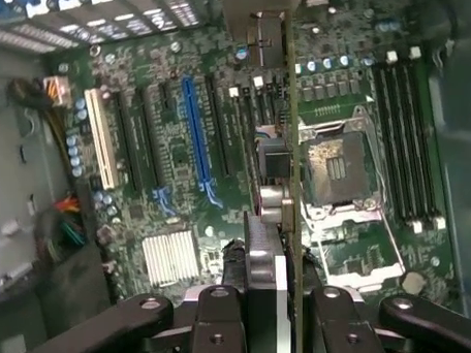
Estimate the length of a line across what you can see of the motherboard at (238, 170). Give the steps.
Physical size ≈ 30.4 cm
Edges: (93, 201), (433, 130)
Size in the image = √((433 − 93)² + (201 − 130)²) = 347 px
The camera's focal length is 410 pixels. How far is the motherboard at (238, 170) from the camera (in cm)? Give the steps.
Distance from the camera = focal length × physical size ÷ size in the image = 410 × 30.4 ÷ 347 = 35.9 cm
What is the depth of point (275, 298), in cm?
11.2
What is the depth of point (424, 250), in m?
0.362
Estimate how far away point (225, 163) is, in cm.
35.3
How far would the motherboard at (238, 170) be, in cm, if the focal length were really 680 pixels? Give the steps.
Distance from the camera = focal length × physical size ÷ size in the image = 680 × 30.4 ÷ 347 = 59.6 cm
